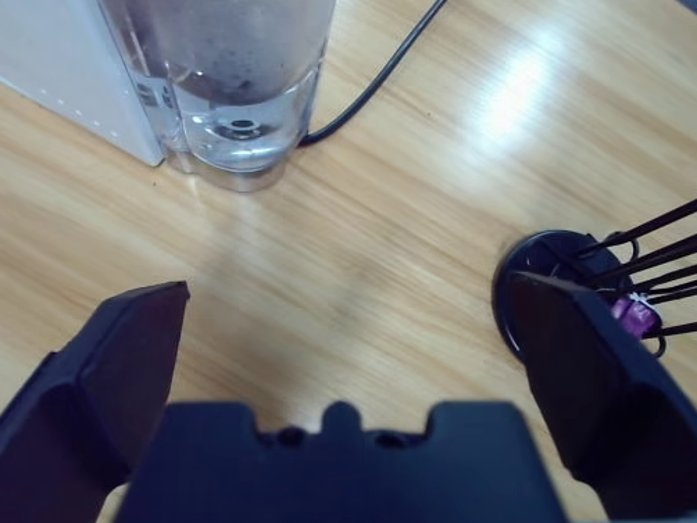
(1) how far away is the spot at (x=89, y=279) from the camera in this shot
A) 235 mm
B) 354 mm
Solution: A
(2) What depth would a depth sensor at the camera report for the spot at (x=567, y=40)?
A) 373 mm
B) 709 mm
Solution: A
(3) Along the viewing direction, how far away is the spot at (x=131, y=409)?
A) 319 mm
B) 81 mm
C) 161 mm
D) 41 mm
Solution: B
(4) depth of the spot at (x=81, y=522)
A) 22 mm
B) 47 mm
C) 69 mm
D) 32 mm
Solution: C
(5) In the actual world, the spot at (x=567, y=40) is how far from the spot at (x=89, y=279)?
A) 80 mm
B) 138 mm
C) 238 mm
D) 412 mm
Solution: D
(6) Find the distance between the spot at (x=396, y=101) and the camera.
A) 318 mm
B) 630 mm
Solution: A
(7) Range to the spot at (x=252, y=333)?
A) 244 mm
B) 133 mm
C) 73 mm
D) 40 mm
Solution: A
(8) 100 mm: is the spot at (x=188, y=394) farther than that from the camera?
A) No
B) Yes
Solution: B
